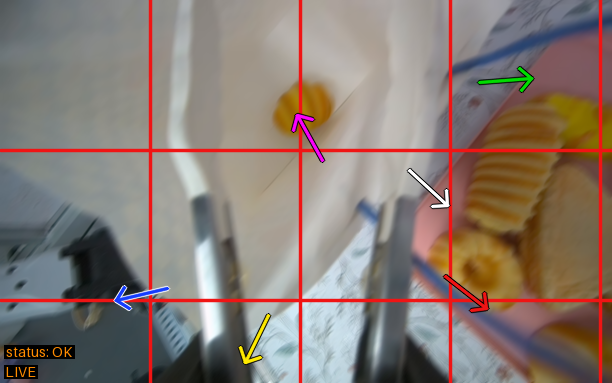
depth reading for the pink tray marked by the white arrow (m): 0.29
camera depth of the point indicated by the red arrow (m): 0.23
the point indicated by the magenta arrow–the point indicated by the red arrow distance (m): 0.29
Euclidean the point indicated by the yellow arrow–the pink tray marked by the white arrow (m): 0.32
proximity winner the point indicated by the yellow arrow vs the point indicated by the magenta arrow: point indicated by the yellow arrow
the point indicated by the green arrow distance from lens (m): 0.29
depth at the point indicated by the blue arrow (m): 0.29
